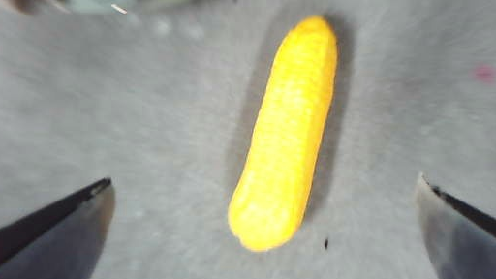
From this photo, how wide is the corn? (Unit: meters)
approx. 0.040 meters
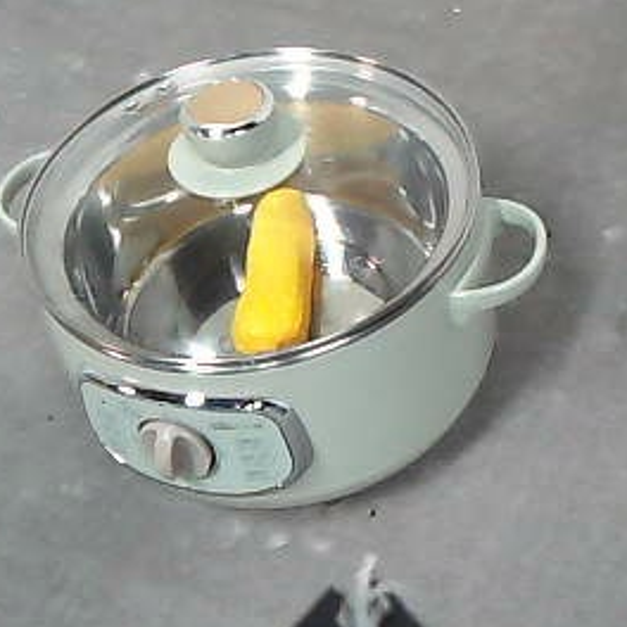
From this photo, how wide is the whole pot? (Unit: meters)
approx. 0.227 meters
